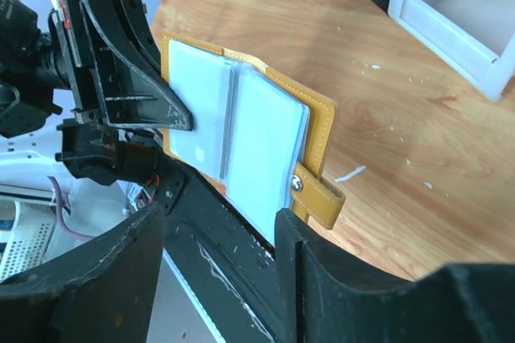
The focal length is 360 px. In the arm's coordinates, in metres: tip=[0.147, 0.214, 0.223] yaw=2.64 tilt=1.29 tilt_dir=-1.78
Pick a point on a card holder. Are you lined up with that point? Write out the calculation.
Card holder: pixel (319, 198)
Where the gripper would land if lowered vertically: (411, 241)
Error right in the picture ≈ 0.012 m, ignoring height (the point only appears left of the landing spot because of the viewpoint)
Error up in the picture ≈ 0.011 m
Picture right, in the arm's axes = (cos(yaw), sin(yaw)) = (cos(2.64), sin(2.64)) = (-0.877, 0.481)
Picture up, in the arm's axes = (-sin(yaw), cos(yaw)) = (-0.481, -0.877)
Move = error right · picture right + error up · picture up = 0.012 · (-0.877, 0.481) + 0.011 · (-0.481, -0.877) = (-0.016, -0.004) m
Target = tip + move = (0.147, 0.214) + (-0.016, -0.004) = (0.131, 0.210) m
Distance to move = √((-0.016)² + (-0.004)²) = 0.016 m
Lined up (within 0.02 m)? 0.016 < 0.02, so yes
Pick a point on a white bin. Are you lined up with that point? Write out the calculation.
White bin: pixel (495, 17)
Where the gripper would land if lowered vertically: (411, 241)
Error right in the picture ≈ 0.088 m
Error up in the picture ≈ 0.164 m
Picture right, in the arm's axes = (cos(yaw), sin(yaw)) = (cos(2.64), sin(2.64)) = (-0.877, 0.481)
Picture up, in the arm's axes = (-sin(yaw), cos(yaw)) = (-0.481, -0.877)
Move = error right · picture right + error up · picture up = 0.088 · (-0.877, 0.481) + 0.164 · (-0.481, -0.877) = (-0.156, -0.102) m
Target = tip + move = (0.147, 0.214) + (-0.156, -0.102) = (-0.009, 0.112) m
Distance to move = √((-0.156)² + (-0.102)²) = 0.186 m
Lined up (within 0.02 m)? 0.186 ≥ 0.02, so no
